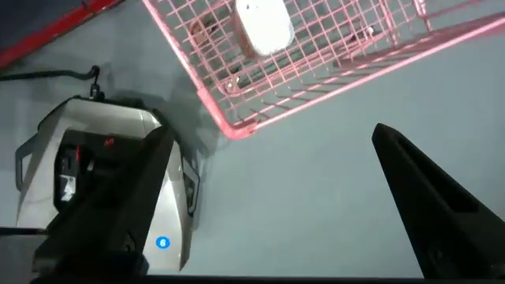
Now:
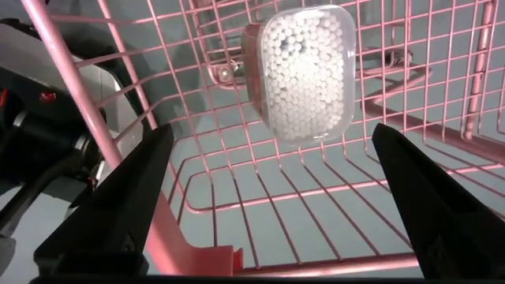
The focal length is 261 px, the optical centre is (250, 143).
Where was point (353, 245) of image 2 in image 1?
[392, 211]
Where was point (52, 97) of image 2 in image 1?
[111, 141]
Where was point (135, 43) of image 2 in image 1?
[155, 92]
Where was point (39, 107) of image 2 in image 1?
[103, 152]
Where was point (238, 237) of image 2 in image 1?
[285, 233]
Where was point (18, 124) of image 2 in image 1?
[90, 168]
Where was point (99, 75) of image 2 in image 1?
[141, 114]
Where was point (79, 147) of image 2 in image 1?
hidden
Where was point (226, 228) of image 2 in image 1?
[272, 227]
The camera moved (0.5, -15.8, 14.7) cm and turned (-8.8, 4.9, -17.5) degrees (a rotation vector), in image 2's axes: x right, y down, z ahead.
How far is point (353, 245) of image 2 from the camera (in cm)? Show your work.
Match in image 1: (392, 211)
Lens distortion: small
With the camera's turn undone = (392, 211) rotated by (8.8, -4.9, 17.5) degrees = (341, 201)
Shift in y = 201 - 245 = -44 px
Pixels from centre = 201 - 143 = 58 px
Depth = (focal length · move down - pixels from centre · move ahead) / shift = (261 · (-15.8) - 58 · 14.7) / (-44) = (-4123.8 - 852.6) / (-44) = -4976.4 / (-44) = 113.1 cm
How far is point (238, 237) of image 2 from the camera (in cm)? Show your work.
Match in image 1: (285, 233)
Lens distortion: small
With the camera's turn undone = (285, 233) rotated by (8.8, -4.9, 17.5) degrees = (240, 193)
Shift in y = 193 - 237 = -44 px
Pixels from centre = 193 - 143 = 50 px
Depth = (focal length · move down - pixels from centre · move ahead) / shift = (261 · (-15.8) - 50 · 14.7) / (-44) = (-4123.8 - 735) / (-44) = -4858.8 / (-44) = 110.4 cm
